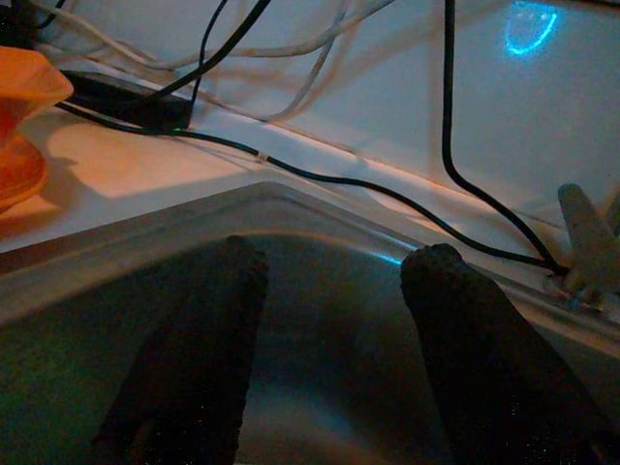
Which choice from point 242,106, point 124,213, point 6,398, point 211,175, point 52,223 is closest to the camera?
point 6,398

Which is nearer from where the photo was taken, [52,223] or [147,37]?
[52,223]

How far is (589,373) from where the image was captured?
253mm

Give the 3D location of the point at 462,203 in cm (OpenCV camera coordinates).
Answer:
(13.3, -2.2, 34.4)

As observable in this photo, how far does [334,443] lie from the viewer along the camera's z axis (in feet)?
1.015

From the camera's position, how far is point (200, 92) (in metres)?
0.433

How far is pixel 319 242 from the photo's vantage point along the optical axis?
290mm

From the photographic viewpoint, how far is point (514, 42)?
0.966 ft

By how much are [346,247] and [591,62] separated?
8.57 inches

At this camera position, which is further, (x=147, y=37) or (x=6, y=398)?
(x=147, y=37)

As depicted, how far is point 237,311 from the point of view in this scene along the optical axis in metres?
0.073

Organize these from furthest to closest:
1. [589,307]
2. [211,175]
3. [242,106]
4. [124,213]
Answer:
[242,106]
[211,175]
[589,307]
[124,213]

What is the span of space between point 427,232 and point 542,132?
0.117 meters

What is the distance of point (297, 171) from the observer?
388 millimetres

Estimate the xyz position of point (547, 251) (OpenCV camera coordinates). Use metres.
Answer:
(0.188, 0.018, 0.310)

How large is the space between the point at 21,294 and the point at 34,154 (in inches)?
4.73

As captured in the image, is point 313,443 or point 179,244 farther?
point 313,443

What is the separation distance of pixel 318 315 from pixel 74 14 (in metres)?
0.477

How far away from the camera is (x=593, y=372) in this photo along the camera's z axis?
0.251m

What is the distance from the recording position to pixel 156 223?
0.234m

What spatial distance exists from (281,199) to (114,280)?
0.161 m

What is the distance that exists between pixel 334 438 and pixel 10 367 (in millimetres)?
240

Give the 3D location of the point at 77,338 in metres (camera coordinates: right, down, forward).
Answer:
(-0.104, 0.049, 0.173)
